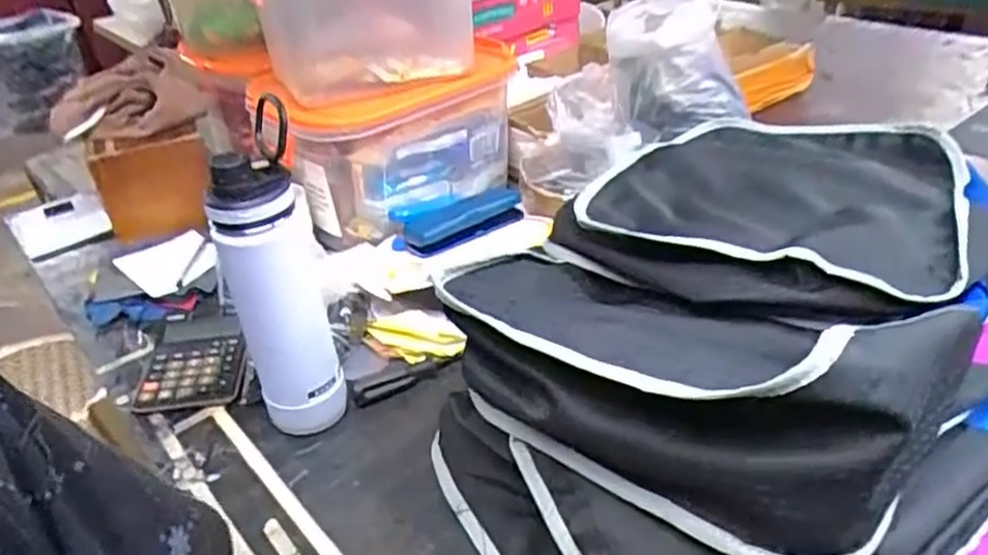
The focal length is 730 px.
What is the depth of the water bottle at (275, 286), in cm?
63.9
